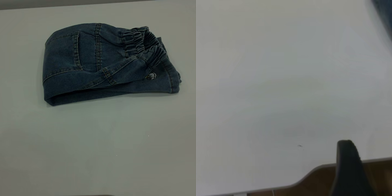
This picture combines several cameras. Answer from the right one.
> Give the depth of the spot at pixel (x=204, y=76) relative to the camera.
48.5 centimeters.
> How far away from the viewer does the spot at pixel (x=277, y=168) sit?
39.5 centimeters.
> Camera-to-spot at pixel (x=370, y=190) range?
8.4 centimeters.
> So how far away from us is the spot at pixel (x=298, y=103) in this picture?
45.2 centimeters.
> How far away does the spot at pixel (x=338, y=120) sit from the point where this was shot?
43.3 centimeters.
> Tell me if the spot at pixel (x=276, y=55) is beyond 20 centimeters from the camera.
Yes.
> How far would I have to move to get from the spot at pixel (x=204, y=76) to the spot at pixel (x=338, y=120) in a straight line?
26.7 centimeters.
